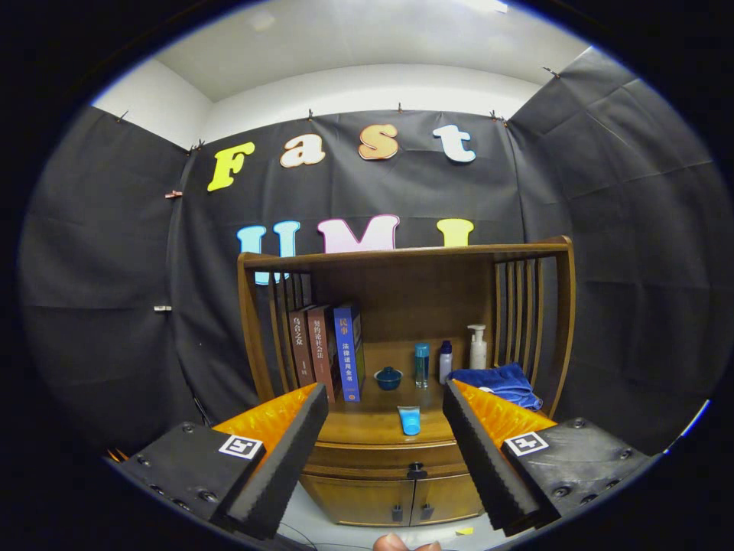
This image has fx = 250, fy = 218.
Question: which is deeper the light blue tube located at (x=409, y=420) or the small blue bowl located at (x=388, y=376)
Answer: The small blue bowl.

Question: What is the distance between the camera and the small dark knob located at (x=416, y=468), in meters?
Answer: 0.317 m.

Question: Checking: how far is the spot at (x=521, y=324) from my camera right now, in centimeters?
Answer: 50.7 cm.

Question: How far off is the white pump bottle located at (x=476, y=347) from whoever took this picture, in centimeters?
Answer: 57.7 cm.

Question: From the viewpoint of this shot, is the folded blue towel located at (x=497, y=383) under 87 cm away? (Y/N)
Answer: Y.

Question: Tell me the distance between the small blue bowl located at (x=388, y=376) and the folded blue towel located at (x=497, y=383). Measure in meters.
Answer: 0.272 m.

